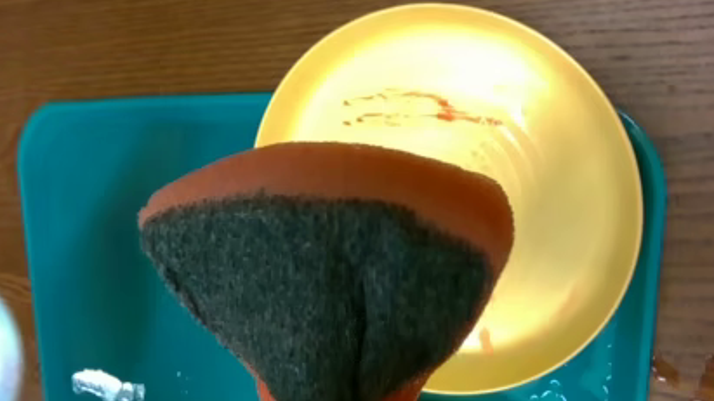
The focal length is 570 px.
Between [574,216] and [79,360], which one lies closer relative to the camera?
[574,216]

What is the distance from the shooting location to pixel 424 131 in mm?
277

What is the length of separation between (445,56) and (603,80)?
70mm

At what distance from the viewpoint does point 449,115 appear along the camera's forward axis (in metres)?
0.270

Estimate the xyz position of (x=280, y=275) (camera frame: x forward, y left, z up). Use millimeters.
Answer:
(79, 11, -11)

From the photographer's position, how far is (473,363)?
283mm

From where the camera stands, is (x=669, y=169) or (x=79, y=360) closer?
(x=669, y=169)

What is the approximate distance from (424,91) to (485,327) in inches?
4.75

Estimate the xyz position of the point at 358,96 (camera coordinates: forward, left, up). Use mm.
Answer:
(284, 0, 52)

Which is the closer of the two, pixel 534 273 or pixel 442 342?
pixel 442 342

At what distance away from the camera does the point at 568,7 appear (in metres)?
0.260

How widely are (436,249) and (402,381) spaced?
21mm

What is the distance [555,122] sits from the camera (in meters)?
0.245

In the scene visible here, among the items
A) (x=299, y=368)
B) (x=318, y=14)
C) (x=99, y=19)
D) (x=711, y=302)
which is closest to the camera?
(x=299, y=368)

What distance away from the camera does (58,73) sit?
1.299ft

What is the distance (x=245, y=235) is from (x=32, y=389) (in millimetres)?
487

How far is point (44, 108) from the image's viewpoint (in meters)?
0.384

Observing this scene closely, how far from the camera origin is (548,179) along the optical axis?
257mm

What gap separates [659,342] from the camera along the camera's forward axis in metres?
0.261

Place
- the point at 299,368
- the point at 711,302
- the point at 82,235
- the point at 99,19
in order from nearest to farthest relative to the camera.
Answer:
the point at 299,368
the point at 711,302
the point at 99,19
the point at 82,235

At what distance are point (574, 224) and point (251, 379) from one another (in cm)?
22.0

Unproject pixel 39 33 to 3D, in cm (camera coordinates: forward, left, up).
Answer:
(39.8, 23.0, 12.1)

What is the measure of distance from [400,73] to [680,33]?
0.384ft
